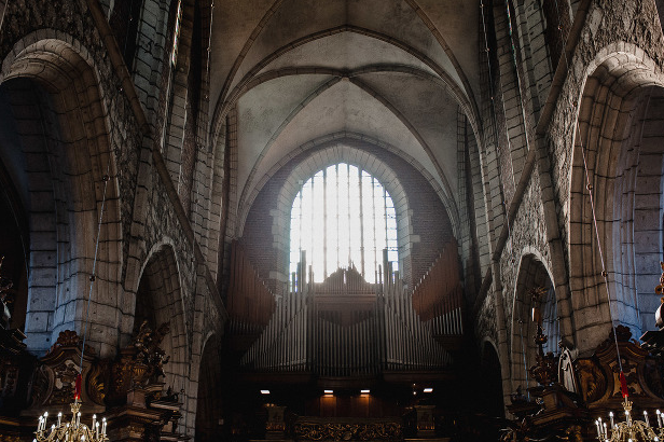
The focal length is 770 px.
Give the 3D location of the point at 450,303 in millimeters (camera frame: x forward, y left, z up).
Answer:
(20498, -3158, -2207)

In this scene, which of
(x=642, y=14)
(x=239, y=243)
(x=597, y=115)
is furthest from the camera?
(x=239, y=243)

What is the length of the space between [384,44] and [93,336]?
43.1 feet

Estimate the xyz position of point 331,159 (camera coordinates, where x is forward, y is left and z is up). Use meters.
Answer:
(25.23, 0.02, 2.04)

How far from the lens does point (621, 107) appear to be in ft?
33.4

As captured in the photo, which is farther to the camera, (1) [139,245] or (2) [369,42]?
(2) [369,42]

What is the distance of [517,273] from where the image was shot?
1415 centimetres

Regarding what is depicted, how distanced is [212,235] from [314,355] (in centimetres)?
386

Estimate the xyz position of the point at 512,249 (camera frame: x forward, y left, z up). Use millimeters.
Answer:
(15015, -3538, -560)

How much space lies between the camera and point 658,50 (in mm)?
7850

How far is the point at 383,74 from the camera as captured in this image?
873 inches

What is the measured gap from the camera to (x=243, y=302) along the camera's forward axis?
20.5 m

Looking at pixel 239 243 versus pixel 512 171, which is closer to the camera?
pixel 512 171

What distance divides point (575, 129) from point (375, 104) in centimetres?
1321

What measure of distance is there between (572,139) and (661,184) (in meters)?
1.37

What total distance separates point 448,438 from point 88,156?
31.9ft

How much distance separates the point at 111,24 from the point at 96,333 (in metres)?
4.74

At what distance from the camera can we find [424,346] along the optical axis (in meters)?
18.8

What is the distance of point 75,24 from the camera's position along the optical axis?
31.3 ft

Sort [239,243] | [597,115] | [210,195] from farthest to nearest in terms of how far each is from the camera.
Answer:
[239,243] > [210,195] > [597,115]

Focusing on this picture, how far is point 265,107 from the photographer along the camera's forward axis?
74.5ft

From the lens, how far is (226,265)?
2181 centimetres

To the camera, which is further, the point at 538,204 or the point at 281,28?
the point at 281,28
